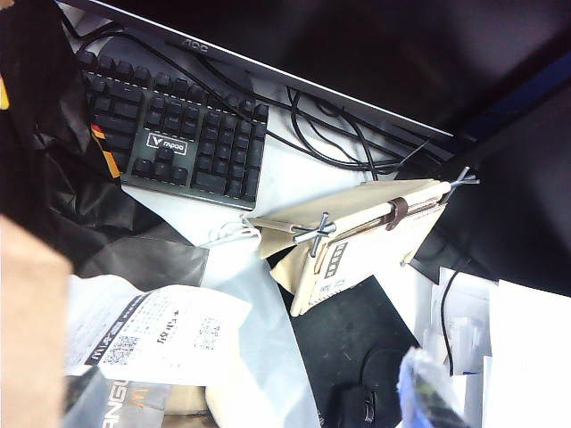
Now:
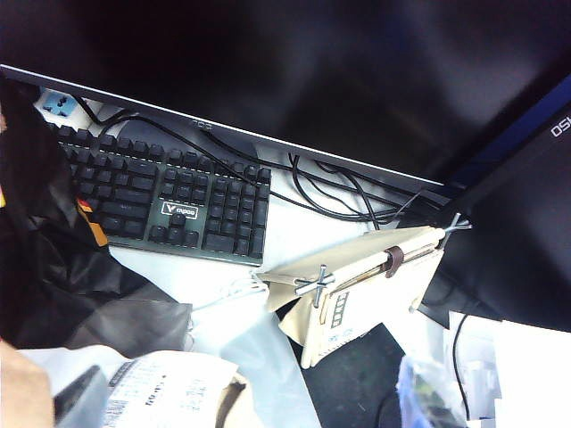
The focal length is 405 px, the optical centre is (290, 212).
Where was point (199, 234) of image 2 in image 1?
[188, 171]
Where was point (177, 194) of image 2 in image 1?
[164, 126]
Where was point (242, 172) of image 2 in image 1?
[237, 107]
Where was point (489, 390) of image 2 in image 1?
[474, 346]
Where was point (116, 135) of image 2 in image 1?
[97, 53]
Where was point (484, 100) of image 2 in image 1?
[517, 41]
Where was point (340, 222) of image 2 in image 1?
[337, 170]
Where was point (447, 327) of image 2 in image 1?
[437, 283]
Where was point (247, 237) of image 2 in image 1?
[240, 179]
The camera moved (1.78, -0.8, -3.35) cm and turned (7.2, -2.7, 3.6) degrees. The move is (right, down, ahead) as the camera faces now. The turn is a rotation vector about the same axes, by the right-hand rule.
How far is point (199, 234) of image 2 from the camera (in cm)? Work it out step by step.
Match in image 1: (188, 171)
Lens distortion: small
Without the rotation = (188, 171) rotated by (-7.2, 2.7, -3.6) degrees = (208, 228)
Shift in x = 208 - 199 = 9 px, too small to triangulate
Estimated depth ≈ 50.4 cm
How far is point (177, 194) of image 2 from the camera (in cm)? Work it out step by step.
Match in image 1: (164, 126)
Lens distortion: small
Without the rotation = (164, 126) rotated by (-7.2, 2.7, -3.6) degrees = (183, 186)
Shift in y = 186 - 194 = -8 px, too small to triangulate
Estimated depth ≈ 50.8 cm
